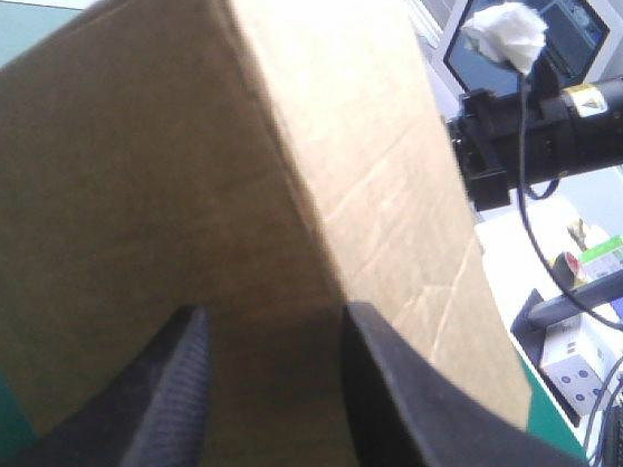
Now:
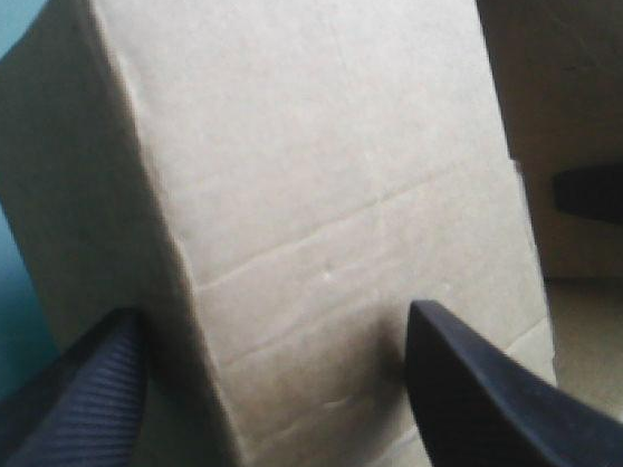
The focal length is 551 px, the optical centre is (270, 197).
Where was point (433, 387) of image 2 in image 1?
on the gripper
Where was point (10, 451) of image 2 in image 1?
on the gripper
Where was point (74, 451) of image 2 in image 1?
on the gripper
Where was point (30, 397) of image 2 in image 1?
on the gripper
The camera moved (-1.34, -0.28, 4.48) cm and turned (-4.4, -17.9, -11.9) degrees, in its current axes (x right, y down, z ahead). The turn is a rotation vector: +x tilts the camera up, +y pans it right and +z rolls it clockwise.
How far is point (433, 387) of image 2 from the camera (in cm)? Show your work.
In image 1: it moves with the camera, so can't triangulate
Depth ≈ 10.2 cm
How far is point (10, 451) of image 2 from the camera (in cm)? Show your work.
In image 1: it moves with the camera, so can't triangulate
Depth ≈ 6.8 cm
